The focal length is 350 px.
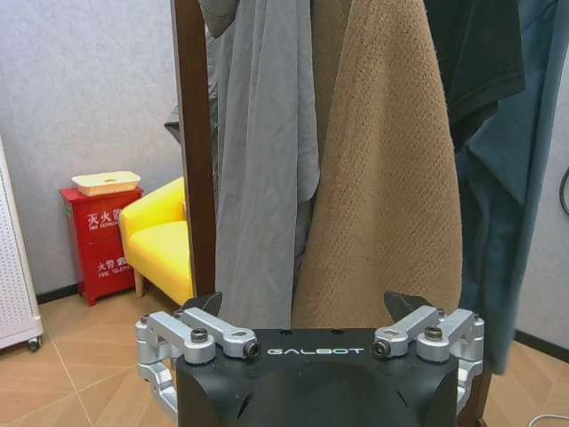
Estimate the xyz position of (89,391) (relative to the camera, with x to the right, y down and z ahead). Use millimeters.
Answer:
(-720, 635, 1267)

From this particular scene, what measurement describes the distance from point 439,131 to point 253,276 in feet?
0.658

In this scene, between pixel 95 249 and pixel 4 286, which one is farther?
pixel 95 249

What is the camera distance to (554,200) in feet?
4.595

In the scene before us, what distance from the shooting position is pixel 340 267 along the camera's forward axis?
0.320m

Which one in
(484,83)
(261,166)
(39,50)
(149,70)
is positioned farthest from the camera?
(149,70)

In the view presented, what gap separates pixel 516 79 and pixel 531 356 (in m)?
1.583

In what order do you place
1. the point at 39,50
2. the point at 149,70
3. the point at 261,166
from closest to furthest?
the point at 261,166, the point at 39,50, the point at 149,70

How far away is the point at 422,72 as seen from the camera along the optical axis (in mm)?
289

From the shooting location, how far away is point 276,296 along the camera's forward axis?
29.0cm

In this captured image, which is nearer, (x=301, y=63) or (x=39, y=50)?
(x=301, y=63)

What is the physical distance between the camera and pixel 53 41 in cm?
160.3

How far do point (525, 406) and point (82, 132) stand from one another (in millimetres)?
2257

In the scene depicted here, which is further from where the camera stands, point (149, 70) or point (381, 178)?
point (149, 70)

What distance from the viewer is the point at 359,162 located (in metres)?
0.302

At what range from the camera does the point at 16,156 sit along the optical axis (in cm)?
160.1

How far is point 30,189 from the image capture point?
5.463 ft

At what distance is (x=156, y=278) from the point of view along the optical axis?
5.127ft

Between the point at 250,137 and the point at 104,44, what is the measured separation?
1883 mm

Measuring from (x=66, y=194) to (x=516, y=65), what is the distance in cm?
185.0

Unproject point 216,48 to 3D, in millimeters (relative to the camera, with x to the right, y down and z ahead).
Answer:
(-88, -213, 439)

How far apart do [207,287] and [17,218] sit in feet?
4.072

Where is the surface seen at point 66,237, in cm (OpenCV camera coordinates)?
(-114.7, 10.0, 180.9)
